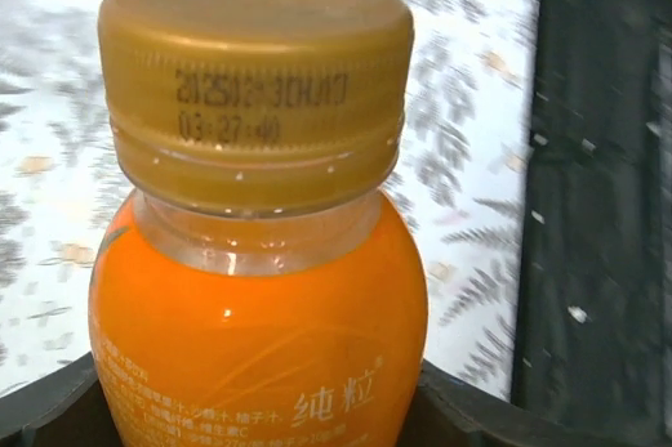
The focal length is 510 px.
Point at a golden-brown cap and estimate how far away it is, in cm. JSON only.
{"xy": [256, 81], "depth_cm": 5.1}
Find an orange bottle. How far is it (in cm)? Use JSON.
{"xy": [258, 390], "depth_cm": 7.0}
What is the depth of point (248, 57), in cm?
5.0
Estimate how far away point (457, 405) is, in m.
0.088
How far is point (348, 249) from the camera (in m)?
0.072
